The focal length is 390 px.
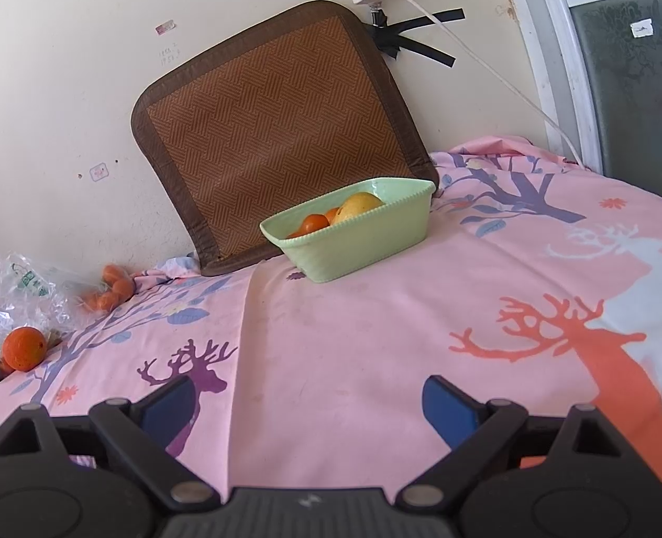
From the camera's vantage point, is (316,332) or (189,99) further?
(189,99)

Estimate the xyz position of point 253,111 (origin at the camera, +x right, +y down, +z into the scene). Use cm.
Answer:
(-11.3, -23.7, 54.3)

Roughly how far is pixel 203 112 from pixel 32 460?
1.880 ft

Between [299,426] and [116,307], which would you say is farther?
[116,307]

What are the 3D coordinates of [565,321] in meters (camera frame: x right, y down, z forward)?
(0.149, 0.031, 0.213)

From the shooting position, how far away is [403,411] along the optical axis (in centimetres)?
20.1

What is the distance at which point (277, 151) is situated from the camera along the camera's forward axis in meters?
0.565

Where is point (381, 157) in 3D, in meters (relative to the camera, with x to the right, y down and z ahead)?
(0.078, -0.170, 0.577)

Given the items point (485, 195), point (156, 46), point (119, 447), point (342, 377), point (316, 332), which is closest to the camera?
point (119, 447)

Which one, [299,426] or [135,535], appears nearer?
[135,535]

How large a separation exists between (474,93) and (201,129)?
440mm

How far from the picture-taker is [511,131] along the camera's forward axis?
1.961 feet

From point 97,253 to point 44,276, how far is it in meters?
0.123

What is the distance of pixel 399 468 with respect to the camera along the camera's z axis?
0.168 metres

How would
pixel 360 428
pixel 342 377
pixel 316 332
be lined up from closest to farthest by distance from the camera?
1. pixel 360 428
2. pixel 342 377
3. pixel 316 332

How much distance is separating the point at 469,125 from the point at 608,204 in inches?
12.50

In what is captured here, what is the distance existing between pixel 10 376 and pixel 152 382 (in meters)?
0.359

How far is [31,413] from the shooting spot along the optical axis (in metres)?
0.067

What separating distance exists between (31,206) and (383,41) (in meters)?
0.676

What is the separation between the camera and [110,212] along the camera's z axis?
1.936 ft

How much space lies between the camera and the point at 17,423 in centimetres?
6.2

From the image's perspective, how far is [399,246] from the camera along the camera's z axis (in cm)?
39.2

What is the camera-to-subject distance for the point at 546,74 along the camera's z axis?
526 millimetres
